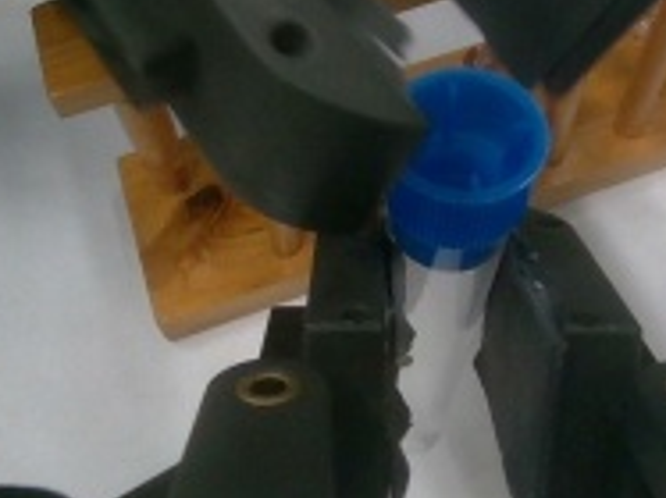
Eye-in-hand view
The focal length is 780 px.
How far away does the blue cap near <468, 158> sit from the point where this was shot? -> ~66 mm
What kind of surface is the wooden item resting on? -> A plain white surface
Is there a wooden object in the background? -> Yes, there is a wooden object in the background.
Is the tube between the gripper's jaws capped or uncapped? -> Capped
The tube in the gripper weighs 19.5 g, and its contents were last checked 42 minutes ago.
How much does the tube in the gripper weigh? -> 19.5 g
